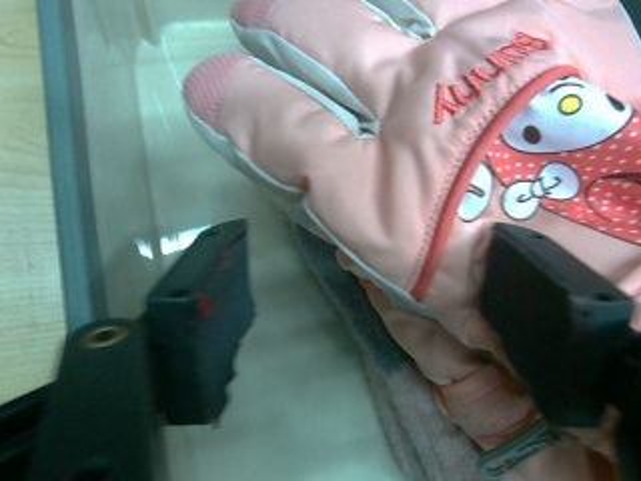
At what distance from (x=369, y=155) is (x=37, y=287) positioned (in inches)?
5.48

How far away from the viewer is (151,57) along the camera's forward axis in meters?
0.198

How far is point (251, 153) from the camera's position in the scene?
104 millimetres

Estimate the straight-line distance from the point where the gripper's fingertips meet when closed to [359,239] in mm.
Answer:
20

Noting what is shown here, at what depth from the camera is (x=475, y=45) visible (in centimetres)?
9.5

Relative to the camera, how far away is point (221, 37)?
0.690 ft

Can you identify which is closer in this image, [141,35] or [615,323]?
[615,323]

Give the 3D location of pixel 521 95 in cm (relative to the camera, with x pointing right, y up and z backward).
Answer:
(4.1, 3.0, -8.8)

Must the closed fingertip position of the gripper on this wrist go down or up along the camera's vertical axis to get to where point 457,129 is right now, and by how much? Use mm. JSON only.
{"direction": "up", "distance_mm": 31}

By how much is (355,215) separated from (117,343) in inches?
2.08

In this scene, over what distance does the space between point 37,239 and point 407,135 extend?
0.492 feet

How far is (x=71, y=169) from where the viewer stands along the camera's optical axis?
0.289 feet

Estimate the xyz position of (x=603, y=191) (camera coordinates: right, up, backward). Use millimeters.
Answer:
(61, 11, -92)

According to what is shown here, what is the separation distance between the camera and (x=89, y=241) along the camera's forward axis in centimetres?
8.7

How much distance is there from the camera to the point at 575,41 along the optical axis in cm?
9.9

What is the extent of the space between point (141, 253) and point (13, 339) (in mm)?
59

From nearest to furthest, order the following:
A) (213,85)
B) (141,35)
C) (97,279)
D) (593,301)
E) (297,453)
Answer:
(593,301), (97,279), (213,85), (297,453), (141,35)

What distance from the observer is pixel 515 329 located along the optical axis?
3.13 inches

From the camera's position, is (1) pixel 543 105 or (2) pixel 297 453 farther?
(2) pixel 297 453

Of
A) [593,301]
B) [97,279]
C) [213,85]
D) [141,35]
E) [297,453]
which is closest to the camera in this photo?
[593,301]

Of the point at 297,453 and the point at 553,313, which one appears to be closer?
the point at 553,313

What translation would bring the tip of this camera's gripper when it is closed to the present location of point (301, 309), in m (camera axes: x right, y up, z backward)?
(-0.019, -0.020, -0.060)

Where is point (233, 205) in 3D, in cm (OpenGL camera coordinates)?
(-3.6, 1.5, -18.3)

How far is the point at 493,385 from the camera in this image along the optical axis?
98 mm

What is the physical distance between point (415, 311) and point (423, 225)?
1.9 cm

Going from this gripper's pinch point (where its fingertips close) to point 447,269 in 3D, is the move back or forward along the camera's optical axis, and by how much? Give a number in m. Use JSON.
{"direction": "back", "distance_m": 0.026}
